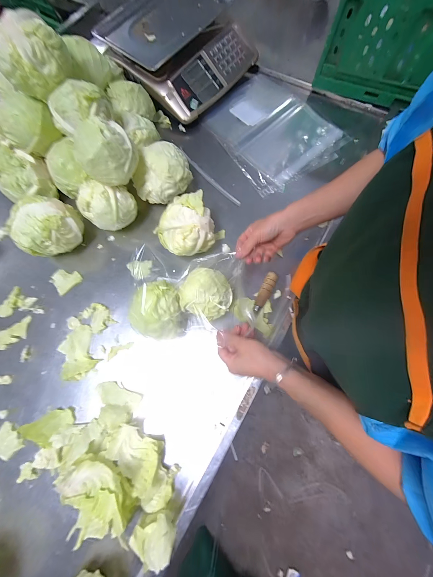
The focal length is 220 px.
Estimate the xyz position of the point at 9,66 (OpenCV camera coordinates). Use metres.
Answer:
(-0.381, -0.411, 0.390)

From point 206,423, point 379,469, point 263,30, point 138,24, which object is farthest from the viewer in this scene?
point 263,30

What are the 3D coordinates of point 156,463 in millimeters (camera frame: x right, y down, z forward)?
(-108, 315, 414)

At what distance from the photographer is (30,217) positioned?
1.471 ft

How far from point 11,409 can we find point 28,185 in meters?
0.494

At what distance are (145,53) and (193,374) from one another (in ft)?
2.929

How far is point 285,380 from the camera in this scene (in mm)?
310

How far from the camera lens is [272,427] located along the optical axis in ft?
3.804

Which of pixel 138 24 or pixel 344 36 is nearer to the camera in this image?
pixel 344 36

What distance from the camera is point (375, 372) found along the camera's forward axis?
0.196 m

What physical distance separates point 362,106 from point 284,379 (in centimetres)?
82.7

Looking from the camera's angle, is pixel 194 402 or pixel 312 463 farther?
pixel 312 463

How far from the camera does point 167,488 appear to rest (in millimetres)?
408

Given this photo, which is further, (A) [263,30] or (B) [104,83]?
(A) [263,30]

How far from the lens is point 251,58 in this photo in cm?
64.4

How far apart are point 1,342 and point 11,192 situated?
34.8 centimetres

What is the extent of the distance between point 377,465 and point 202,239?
0.414 metres

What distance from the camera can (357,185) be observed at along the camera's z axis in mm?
319

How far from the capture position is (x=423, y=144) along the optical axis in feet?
0.558

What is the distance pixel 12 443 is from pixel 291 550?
4.216ft

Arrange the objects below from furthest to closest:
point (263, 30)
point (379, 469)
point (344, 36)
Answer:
1. point (263, 30)
2. point (344, 36)
3. point (379, 469)

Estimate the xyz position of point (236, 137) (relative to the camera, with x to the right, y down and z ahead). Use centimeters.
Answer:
(5.9, -43.9, 61.8)

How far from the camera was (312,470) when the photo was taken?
3.630ft
